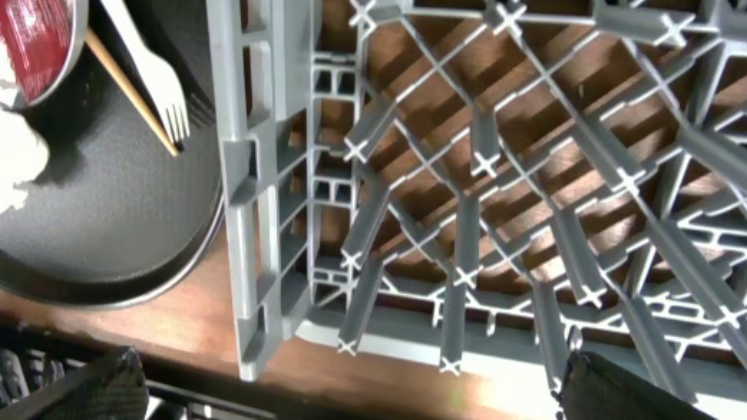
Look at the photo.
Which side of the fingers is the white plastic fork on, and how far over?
Left by 127 mm
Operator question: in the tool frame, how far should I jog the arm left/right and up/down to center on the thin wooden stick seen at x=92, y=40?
Left by 170 mm, up by 43 mm
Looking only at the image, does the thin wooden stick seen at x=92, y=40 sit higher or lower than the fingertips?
Higher
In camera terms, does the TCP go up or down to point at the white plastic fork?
Up
